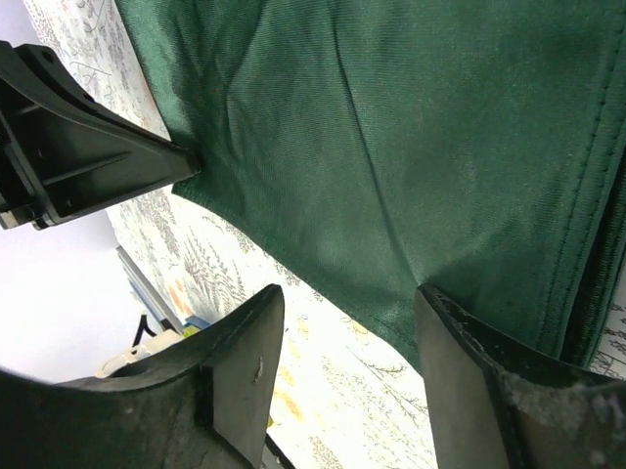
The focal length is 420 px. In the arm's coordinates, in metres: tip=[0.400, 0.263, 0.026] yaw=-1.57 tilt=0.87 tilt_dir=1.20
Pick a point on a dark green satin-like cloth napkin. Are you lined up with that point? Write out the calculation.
Dark green satin-like cloth napkin: at (424, 134)
Where the gripper would land if it went straight down: (388, 267)
Error right in the image ≈ 0.013 m
Error up in the image ≈ 0.057 m
Image right, in the arm's axes = (cos(yaw), sin(yaw)) = (cos(-1.57), sin(-1.57)) = (0.001, -1.000)
Image up, in the arm's axes = (-sin(yaw), cos(yaw)) = (1.000, 0.001)
Move = error right × image right + error up × image up = 0.013 × (0.001, -1.000) + 0.057 × (1.000, 0.001) = (0.057, -0.013) m
Target = tip + move = (0.400, 0.263) + (0.057, -0.013) = (0.457, 0.250) m
Distance to move = √(0.057² + (-0.013)²) = 0.058 m
Lined up (within 0.02 m)? 0.058 ≥ 0.02, so no
